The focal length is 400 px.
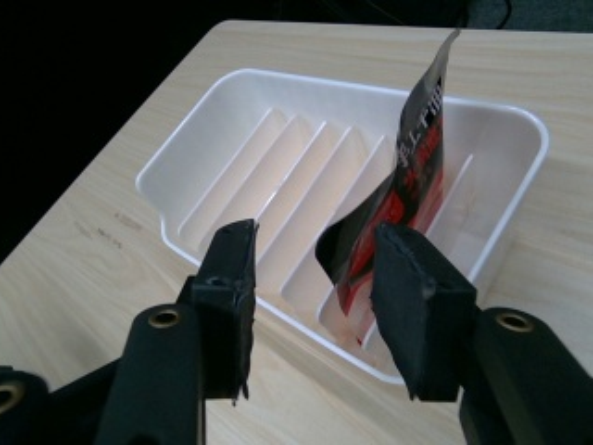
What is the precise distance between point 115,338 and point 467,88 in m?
0.36

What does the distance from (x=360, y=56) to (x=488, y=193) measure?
0.23 meters

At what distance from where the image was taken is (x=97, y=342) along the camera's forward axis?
0.34 metres

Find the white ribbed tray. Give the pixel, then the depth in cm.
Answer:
[189, 158], 30.6 cm

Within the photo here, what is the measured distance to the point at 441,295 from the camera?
6.9cm

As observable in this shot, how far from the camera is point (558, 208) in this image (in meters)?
0.26

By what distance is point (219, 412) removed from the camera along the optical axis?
269mm

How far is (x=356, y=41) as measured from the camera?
1.389 ft

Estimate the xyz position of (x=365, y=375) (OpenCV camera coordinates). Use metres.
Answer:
(0.042, 0.094, 0.249)

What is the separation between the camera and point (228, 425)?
263 millimetres

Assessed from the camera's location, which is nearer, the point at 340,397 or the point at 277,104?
the point at 340,397

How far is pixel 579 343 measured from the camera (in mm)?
219

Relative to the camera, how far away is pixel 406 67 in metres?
0.38

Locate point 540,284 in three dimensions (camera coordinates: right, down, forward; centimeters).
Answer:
(14.1, 3.6, 24.1)

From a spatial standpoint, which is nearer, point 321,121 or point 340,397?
point 340,397

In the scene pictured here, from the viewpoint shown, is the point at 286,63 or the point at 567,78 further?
the point at 286,63

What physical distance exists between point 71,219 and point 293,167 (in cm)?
31.2

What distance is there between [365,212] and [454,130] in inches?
4.10
